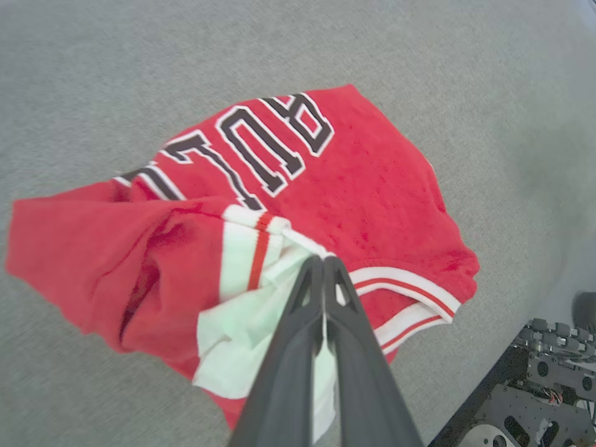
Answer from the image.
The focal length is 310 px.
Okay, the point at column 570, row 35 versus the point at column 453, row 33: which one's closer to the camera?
the point at column 453, row 33

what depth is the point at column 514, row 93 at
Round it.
12 inches

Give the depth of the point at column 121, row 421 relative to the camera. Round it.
7 inches

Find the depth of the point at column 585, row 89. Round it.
13 inches

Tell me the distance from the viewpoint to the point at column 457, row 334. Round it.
9 inches

